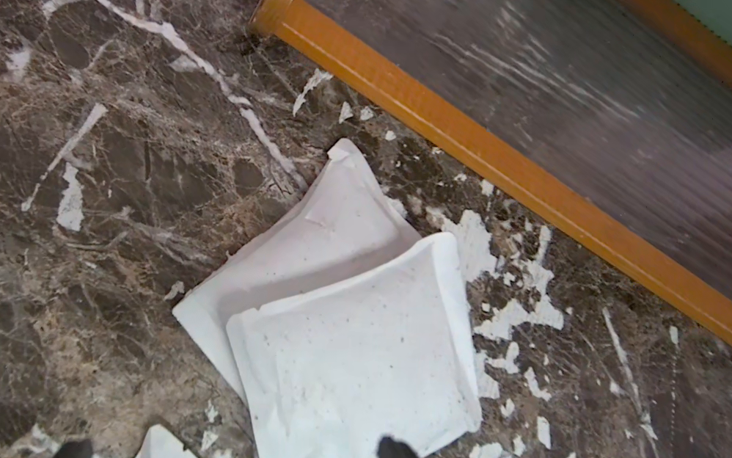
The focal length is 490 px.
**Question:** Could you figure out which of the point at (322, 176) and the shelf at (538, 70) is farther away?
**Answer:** It would be the shelf at (538, 70).

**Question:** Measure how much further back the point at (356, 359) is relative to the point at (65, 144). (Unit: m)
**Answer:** That's about 0.042 m.

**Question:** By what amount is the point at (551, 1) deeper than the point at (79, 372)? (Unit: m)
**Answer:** 0.169 m farther.

